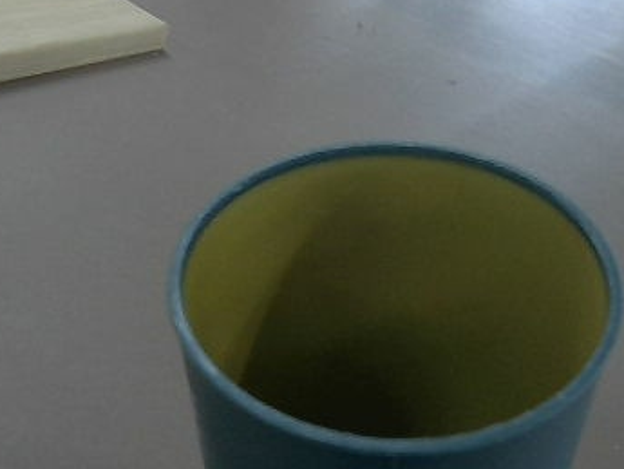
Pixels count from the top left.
real distance the spot at <113, 236> to the spot at <442, 116> - 28.3 cm.
farther item, the spot at <151, 183> vs the spot at <6, 241> - The spot at <151, 183>.
camera range to the spot at <275, 80> - 53.5 cm.
spatial distance the spot at <151, 183> to the spot at <6, 241> - 8.3 cm.
range to the spot at <113, 236> - 35.6 cm.
